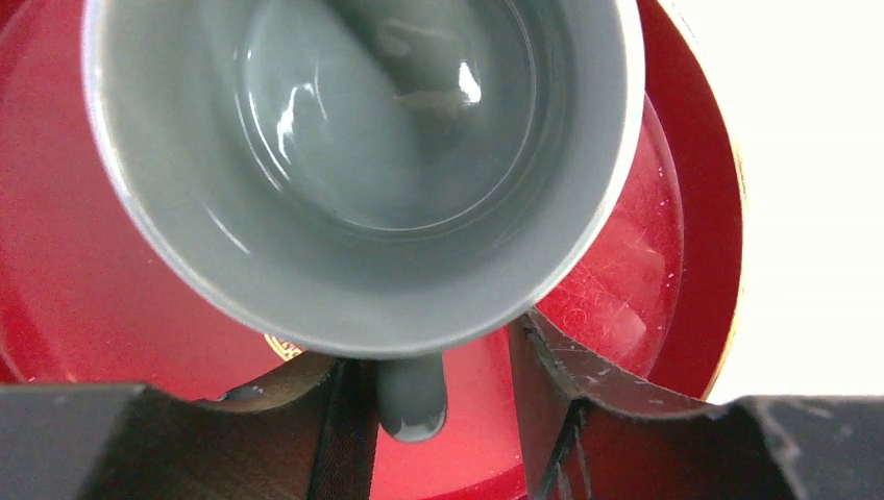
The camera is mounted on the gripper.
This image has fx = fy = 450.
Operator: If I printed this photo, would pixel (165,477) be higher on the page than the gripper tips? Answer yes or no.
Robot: No.
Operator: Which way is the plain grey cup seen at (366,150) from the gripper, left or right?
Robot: left
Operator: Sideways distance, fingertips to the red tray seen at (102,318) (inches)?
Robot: left: 5.6
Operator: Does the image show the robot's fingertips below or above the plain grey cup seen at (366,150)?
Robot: Below.
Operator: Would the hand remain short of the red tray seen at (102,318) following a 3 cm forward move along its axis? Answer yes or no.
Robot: No.
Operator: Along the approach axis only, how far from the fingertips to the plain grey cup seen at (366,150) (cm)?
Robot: 1.6
